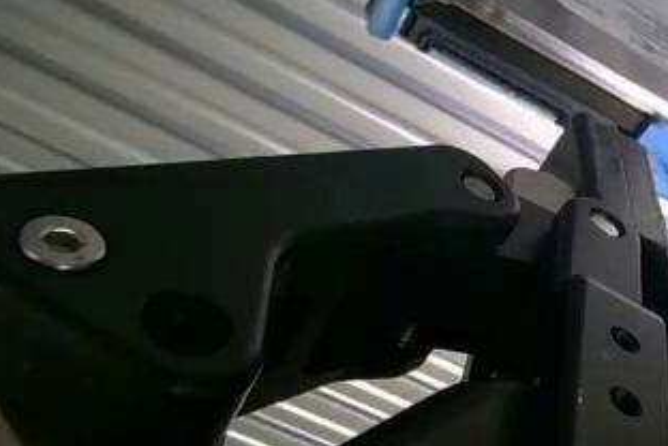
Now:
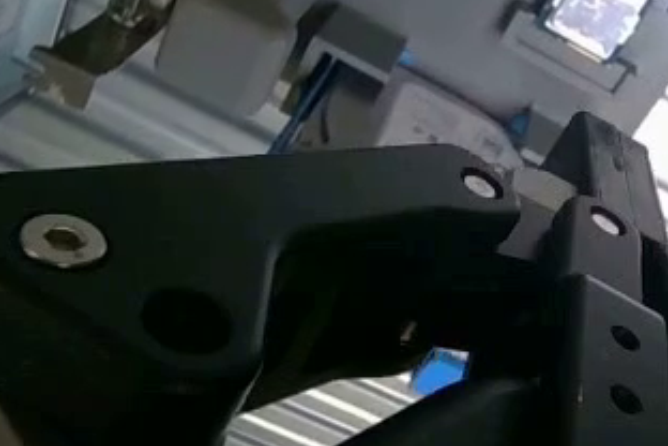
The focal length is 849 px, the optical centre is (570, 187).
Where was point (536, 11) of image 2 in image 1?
out of view
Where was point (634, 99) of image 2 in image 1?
out of view
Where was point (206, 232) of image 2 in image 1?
on the gripper
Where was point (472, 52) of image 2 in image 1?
out of view
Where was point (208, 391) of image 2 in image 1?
on the gripper
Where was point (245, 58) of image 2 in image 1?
out of view
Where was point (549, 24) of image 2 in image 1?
out of view
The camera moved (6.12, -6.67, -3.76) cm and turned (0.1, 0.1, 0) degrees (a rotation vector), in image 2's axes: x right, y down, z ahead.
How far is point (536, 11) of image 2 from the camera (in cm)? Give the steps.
Same point in image 1: out of view, so can't triangulate
Depth by eye ~ 35.1 cm
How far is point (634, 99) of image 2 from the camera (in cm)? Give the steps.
Same point in image 1: out of view, so can't triangulate
Depth by eye ~ 37.2 cm
